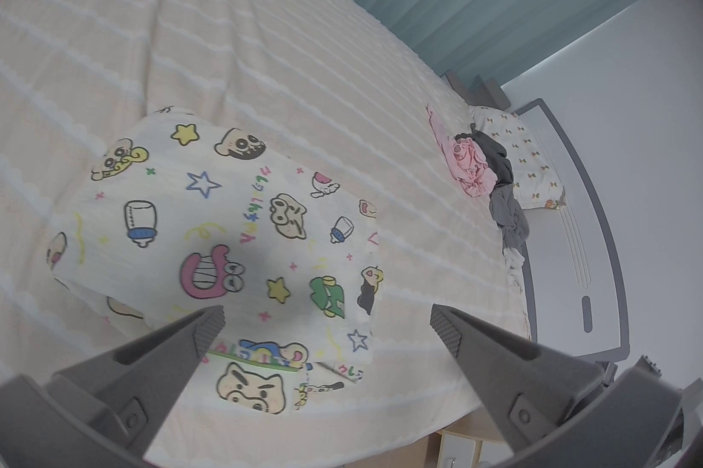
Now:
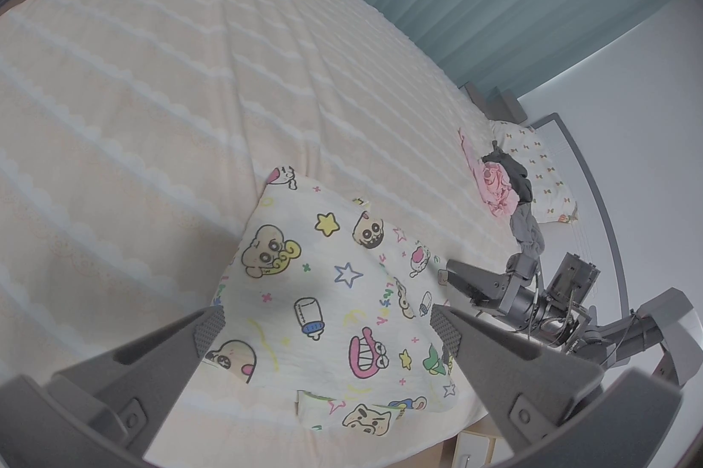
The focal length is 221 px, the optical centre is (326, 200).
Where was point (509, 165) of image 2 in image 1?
[485, 143]
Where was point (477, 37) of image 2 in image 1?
[454, 22]
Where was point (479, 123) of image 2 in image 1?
[456, 106]
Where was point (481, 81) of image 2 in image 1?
[462, 69]
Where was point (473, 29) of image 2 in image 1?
[450, 14]
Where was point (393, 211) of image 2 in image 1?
[315, 162]
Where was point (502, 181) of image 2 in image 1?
[476, 158]
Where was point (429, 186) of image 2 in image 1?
[374, 148]
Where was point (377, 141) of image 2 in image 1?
[306, 97]
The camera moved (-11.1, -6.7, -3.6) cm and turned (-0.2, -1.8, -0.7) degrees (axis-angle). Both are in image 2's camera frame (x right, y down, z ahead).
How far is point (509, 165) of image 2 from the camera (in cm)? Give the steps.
In image 1: (485, 143)
Lens distortion: too large to triangulate
Estimated depth ≈ 69.2 cm
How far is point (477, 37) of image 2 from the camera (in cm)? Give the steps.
In image 1: (454, 22)
Lens distortion: too large to triangulate
Estimated depth ≈ 99.9 cm
